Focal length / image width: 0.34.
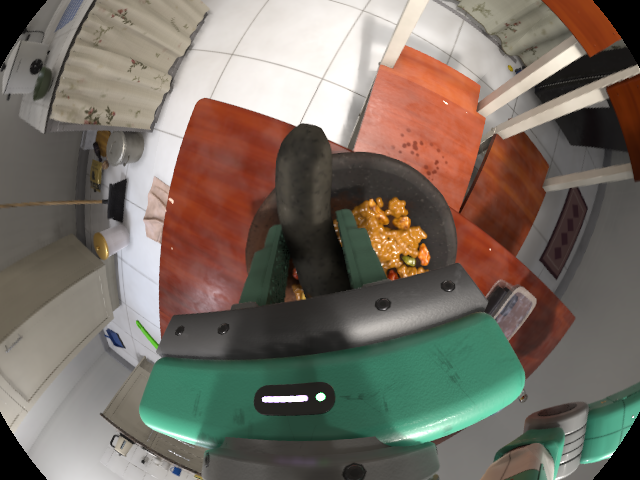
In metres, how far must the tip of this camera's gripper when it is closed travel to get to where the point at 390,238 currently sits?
0.101

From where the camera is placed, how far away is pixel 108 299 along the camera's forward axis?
112.8cm

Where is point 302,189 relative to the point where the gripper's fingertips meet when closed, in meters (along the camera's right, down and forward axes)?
(-0.004, -0.019, -0.040)

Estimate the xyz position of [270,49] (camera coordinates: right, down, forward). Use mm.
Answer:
(-239, -918, 754)

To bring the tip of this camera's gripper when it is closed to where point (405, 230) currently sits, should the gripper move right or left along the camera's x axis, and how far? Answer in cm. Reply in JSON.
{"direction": "right", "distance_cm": 9.1}

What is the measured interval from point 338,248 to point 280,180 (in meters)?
0.057

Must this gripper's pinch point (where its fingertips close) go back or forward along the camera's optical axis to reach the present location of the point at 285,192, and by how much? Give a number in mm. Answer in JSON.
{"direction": "back", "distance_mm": 37}

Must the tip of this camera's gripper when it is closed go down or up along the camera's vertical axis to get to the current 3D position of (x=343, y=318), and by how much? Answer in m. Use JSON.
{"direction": "down", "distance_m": 0.029}

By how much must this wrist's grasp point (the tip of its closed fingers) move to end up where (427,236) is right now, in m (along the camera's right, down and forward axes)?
(0.116, 0.004, 0.054)

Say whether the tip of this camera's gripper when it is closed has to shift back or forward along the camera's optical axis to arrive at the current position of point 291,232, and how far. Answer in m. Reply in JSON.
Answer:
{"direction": "back", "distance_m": 0.024}

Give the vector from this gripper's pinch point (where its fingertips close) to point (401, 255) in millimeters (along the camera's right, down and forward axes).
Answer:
(95, 24, 76)

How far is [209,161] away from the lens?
0.241 metres

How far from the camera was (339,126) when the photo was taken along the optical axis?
884 millimetres

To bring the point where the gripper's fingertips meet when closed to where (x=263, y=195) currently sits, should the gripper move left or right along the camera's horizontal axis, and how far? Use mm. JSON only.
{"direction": "left", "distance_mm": 63}

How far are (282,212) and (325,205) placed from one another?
0.025 metres

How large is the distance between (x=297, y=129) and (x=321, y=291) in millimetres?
98

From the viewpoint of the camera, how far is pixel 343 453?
0.084ft

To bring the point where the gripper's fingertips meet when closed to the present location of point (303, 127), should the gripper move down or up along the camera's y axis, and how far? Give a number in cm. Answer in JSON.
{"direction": "up", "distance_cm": 5.0}

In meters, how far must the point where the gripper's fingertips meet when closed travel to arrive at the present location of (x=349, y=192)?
0.069

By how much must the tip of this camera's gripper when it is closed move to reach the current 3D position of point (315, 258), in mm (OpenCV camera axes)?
(3, 19, -19)
